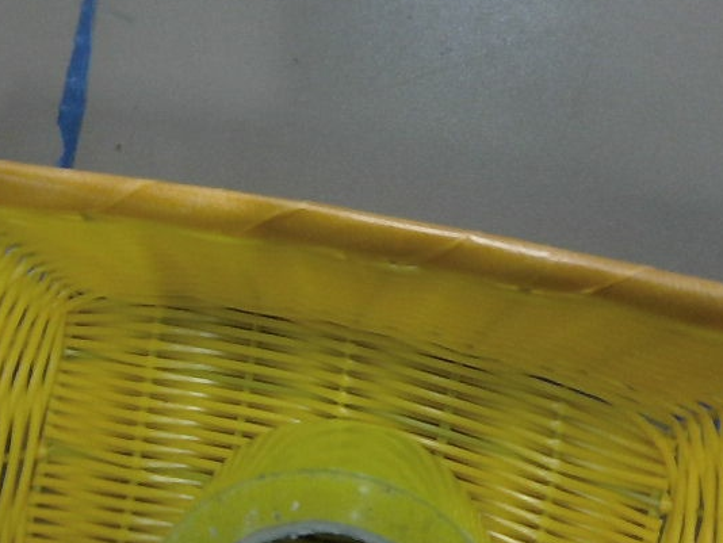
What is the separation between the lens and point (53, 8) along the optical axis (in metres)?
0.24

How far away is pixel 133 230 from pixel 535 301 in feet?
0.37

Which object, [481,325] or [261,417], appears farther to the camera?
[261,417]

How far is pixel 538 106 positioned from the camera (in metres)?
0.23

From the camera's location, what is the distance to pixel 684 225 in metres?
0.23

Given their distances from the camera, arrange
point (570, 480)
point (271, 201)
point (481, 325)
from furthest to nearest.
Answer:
point (570, 480), point (481, 325), point (271, 201)

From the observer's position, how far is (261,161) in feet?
0.77

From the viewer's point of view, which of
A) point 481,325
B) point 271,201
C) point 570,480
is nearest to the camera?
point 271,201

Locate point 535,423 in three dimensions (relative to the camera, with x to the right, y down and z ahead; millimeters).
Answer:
(60, 52, 219)

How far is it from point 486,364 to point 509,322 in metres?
0.03

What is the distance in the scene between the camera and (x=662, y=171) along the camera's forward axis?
0.23 metres

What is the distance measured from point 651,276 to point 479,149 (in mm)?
92

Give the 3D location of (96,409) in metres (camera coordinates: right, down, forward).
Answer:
(-0.094, 0.049, 0.224)

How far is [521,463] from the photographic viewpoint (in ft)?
0.72

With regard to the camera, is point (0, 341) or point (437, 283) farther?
point (0, 341)

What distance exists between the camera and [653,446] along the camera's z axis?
0.21 metres

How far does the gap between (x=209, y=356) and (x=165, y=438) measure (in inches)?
1.26

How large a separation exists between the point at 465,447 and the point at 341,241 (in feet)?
0.32

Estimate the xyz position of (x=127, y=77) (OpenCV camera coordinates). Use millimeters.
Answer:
(-90, -75, 237)

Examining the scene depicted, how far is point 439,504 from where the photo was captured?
17.5cm

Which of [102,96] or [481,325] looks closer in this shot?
[481,325]

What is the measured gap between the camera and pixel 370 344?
221mm

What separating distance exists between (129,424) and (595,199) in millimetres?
187
